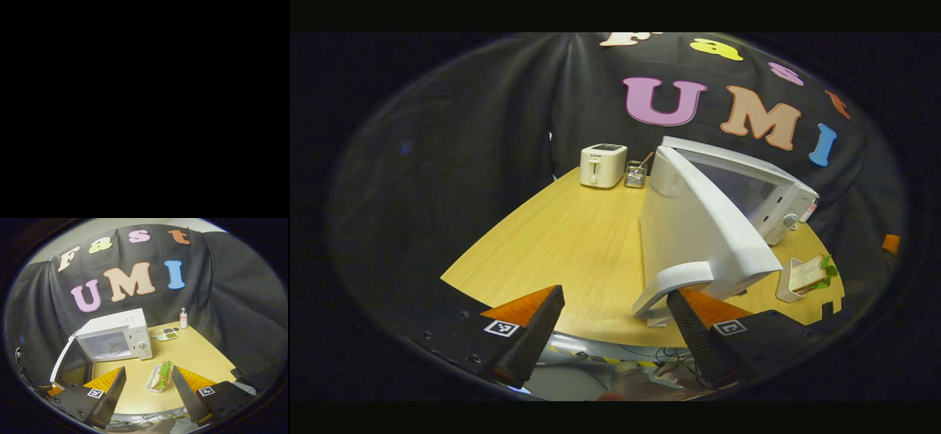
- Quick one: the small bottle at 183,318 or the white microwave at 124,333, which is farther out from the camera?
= small bottle
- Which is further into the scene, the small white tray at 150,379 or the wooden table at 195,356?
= wooden table
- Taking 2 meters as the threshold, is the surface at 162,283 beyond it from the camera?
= nope
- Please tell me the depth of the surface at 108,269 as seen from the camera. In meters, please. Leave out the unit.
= 0.589
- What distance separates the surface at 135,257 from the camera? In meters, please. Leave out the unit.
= 0.575
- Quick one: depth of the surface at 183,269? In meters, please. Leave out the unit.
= 0.647
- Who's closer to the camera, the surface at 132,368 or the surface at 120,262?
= surface at 132,368
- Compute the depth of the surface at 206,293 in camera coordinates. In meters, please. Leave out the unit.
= 0.753
